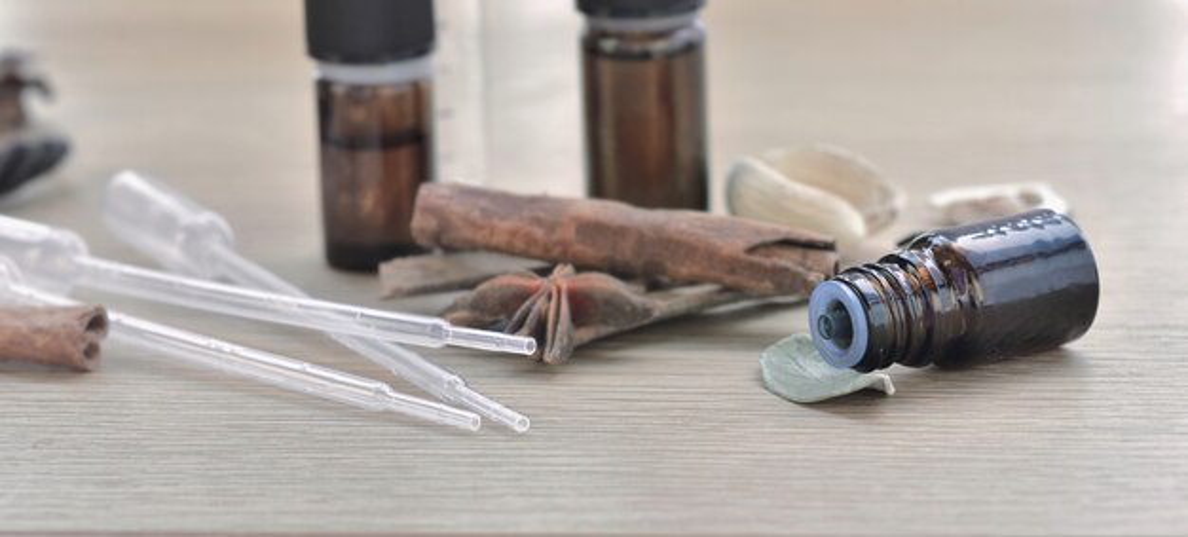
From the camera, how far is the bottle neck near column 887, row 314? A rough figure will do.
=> I'd say 0.51m.
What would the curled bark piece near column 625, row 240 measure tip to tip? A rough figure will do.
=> It's 0.08m long.
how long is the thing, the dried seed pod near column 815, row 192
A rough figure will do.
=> It measures roughly 0.03m.
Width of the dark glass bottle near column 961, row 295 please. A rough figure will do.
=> roughly 0.02m
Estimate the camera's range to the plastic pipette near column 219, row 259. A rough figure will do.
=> Estimated at 0.59m.
